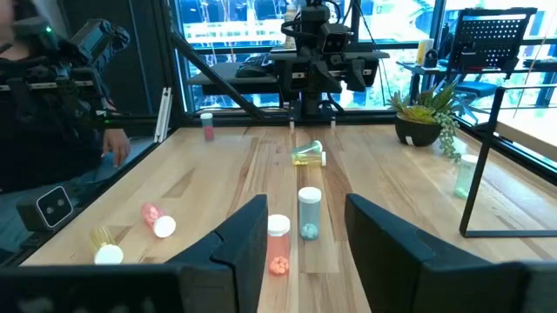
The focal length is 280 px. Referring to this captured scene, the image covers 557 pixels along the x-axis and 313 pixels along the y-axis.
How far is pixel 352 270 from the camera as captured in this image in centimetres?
30.4

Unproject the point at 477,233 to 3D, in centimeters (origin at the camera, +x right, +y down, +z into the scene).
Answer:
(24.0, 9.6, 34.8)

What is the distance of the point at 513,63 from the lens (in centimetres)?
210.8

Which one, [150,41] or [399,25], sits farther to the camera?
[399,25]

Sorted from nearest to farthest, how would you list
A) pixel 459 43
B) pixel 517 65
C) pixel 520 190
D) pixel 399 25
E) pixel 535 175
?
pixel 520 190
pixel 535 175
pixel 459 43
pixel 517 65
pixel 399 25

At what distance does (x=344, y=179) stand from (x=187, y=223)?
0.261 m

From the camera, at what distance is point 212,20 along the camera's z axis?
3117mm

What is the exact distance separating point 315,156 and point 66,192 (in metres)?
0.403

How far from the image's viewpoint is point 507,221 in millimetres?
374

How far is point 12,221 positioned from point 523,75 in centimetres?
314.1

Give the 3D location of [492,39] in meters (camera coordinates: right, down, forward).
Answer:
(1.521, -0.860, 2.043)

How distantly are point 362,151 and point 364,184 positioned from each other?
0.141 m

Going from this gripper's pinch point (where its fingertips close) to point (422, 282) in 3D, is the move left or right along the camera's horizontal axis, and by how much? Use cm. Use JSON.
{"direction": "right", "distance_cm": 1.8}

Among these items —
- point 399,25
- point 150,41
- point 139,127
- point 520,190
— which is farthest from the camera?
point 399,25

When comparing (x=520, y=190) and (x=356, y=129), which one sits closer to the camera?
(x=520, y=190)

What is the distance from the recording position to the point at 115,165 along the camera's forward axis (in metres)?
0.566

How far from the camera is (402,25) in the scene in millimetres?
3080

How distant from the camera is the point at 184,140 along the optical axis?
68.0cm

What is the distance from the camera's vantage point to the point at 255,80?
3.592ft

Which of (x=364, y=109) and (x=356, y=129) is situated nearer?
(x=356, y=129)

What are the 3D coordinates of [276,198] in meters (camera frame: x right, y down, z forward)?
(-0.012, 0.065, 0.437)

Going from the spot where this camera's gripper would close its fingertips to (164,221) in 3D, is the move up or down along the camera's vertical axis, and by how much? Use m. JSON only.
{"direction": "down", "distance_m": 0.063}

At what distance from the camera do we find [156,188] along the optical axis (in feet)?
1.546

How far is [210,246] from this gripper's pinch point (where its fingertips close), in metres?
0.052

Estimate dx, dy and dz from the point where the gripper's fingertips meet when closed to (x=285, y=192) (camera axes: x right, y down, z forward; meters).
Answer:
(-0.009, 0.039, 0.343)

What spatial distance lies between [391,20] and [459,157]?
3.075 meters

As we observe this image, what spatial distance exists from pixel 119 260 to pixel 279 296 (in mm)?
178
